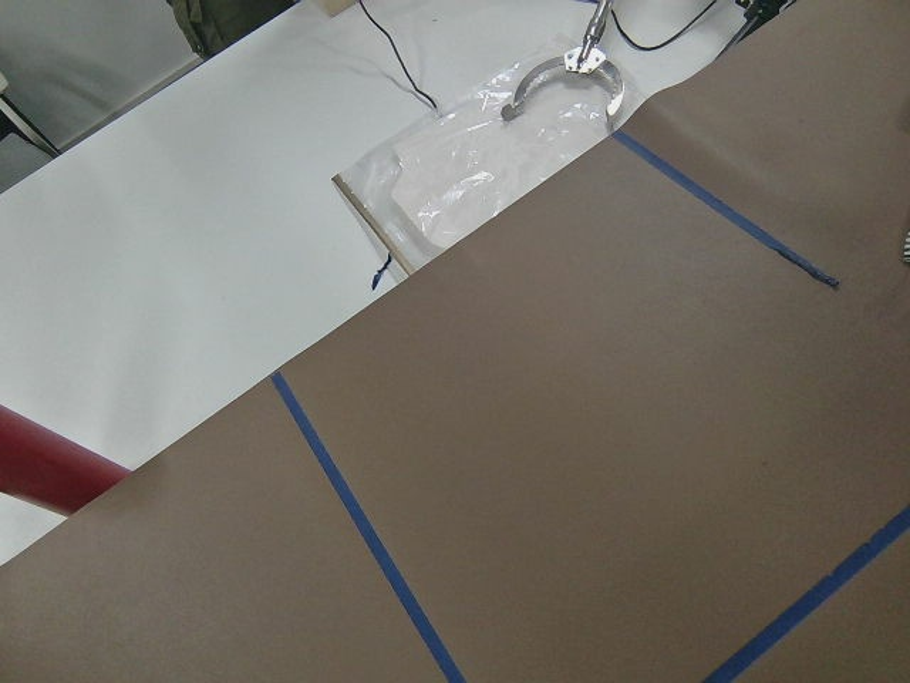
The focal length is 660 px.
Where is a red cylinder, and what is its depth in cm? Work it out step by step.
Position in the image: (49, 470)
Opposite edges: (33, 501), (65, 438)
Apparent size = √((65 − 33)² + (501 − 438)²) = 71 px
Actual size ≈ 6.0 cm
Depth = focal length × actual size ÷ apparent size = 660 × 6.0 ÷ 71 = 55.8 cm
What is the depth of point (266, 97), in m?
0.98
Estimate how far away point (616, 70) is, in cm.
81.4
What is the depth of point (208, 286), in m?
0.82
